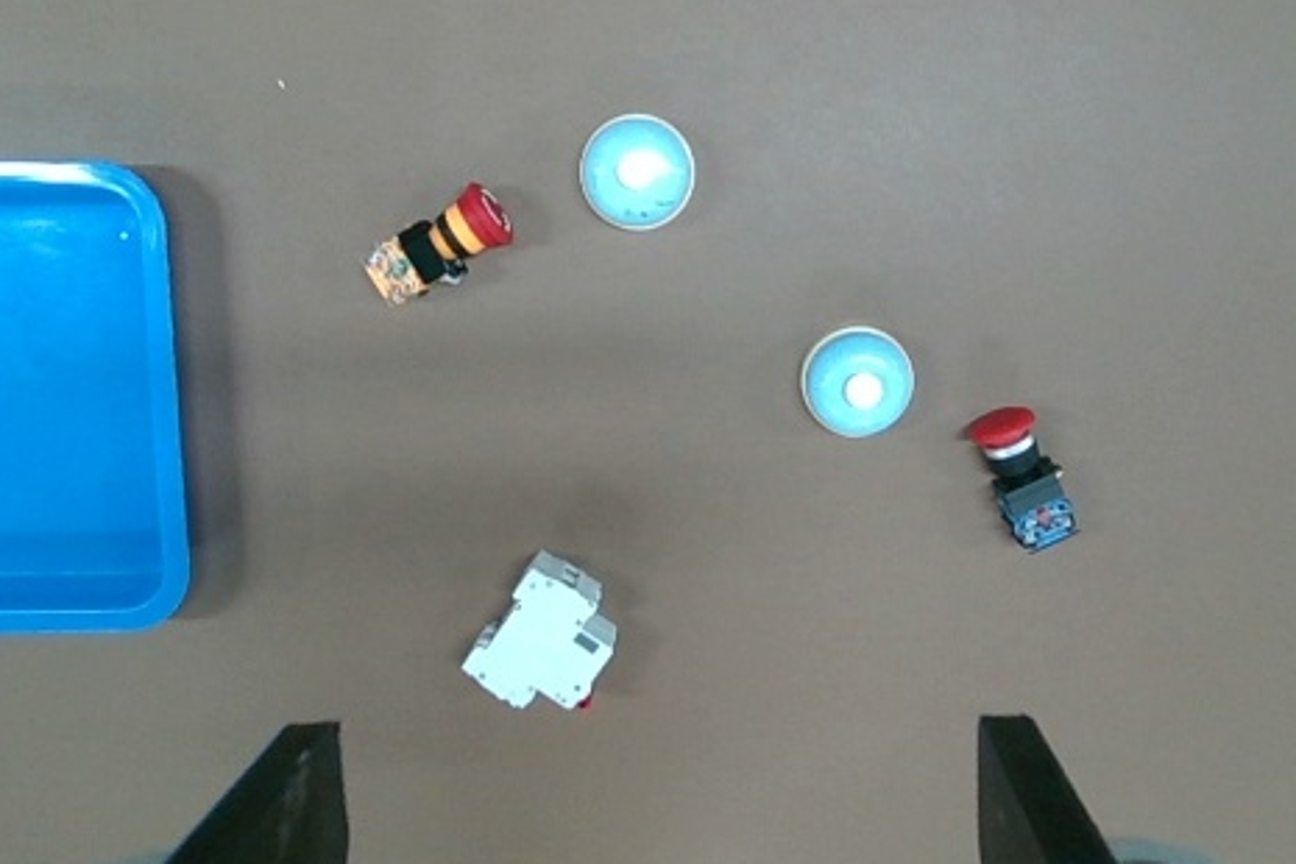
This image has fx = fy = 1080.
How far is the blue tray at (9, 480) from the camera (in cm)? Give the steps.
True span ≈ 26.2 cm
Edges: (11, 165), (11, 631)
Apparent span = 631 - 165 = 466 px
Depth = focal length · true span / apparent span = 1080 · 26.2 / 466 = 60.7 cm
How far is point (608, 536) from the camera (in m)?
0.639
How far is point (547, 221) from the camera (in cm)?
61.5
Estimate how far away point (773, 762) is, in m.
0.660
